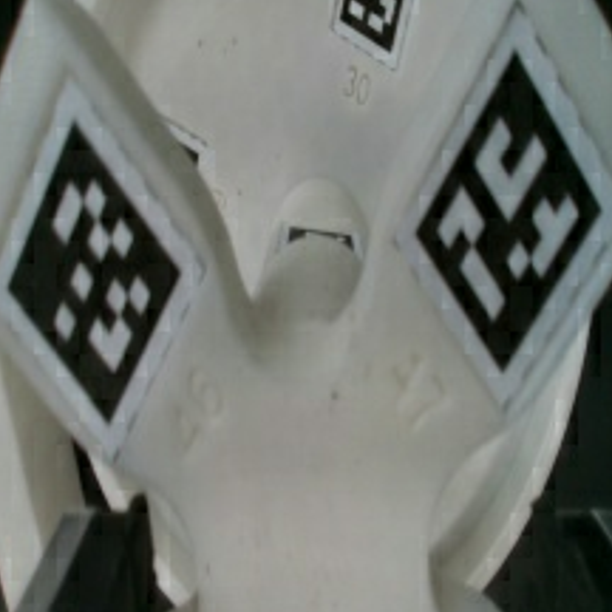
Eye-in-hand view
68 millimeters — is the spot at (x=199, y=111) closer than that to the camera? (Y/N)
N
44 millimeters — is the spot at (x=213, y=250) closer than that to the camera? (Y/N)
N
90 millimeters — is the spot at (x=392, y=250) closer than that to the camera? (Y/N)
Y
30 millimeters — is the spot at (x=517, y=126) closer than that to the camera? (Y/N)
N
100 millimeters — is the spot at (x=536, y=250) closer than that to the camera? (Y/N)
Y
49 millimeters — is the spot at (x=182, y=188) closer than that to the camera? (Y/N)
N
